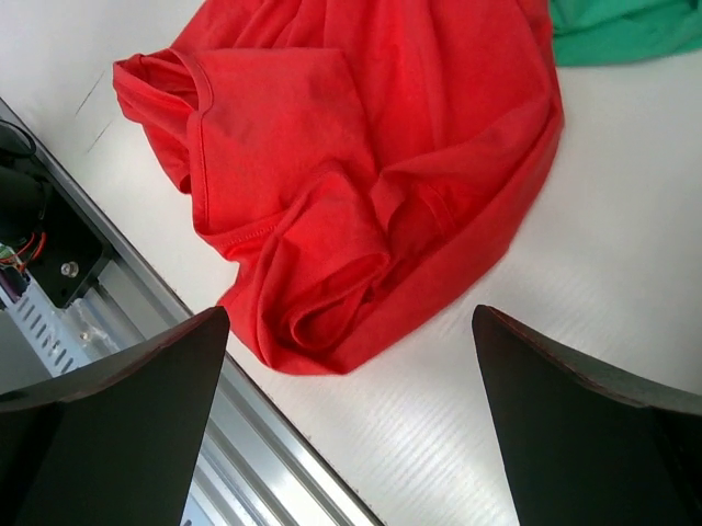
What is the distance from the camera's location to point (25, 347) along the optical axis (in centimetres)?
37.3

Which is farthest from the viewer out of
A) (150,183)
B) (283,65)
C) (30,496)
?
(150,183)

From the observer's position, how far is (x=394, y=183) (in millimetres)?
244

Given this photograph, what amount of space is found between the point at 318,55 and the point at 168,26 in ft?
0.629

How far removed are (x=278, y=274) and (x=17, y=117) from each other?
1.178ft

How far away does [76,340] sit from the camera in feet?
1.158

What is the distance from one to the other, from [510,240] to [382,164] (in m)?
0.092

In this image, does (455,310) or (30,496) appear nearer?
(30,496)

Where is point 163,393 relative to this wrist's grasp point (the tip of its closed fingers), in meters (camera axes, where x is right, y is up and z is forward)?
(-0.044, -0.013, -0.047)

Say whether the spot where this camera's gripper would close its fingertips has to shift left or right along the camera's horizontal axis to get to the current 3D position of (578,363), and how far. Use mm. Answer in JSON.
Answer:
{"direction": "right", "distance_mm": 51}

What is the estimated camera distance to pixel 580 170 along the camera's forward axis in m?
0.255

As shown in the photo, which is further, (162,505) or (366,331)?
(366,331)

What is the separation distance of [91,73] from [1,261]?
193 mm

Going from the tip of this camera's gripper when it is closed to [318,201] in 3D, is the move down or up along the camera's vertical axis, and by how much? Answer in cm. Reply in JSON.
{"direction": "up", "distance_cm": 5.8}

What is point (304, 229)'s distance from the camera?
264 mm

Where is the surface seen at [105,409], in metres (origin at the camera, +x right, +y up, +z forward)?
(-0.046, -0.026, 0.079)

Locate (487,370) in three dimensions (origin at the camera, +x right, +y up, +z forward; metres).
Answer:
(0.044, -0.033, 0.138)

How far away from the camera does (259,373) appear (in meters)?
0.301

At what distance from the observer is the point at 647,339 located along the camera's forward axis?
23.3 cm

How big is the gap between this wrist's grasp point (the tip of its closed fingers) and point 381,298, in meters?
0.109

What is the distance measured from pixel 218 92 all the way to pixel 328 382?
0.693 ft

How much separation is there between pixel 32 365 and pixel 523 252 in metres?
0.408

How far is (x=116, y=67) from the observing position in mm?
323

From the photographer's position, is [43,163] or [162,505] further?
[43,163]

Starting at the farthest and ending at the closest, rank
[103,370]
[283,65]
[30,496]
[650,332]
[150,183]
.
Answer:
[150,183] > [283,65] > [650,332] > [103,370] > [30,496]

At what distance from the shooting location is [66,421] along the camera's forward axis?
2.69 inches

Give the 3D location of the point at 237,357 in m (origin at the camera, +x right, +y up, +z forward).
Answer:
(-0.083, -0.064, 0.308)
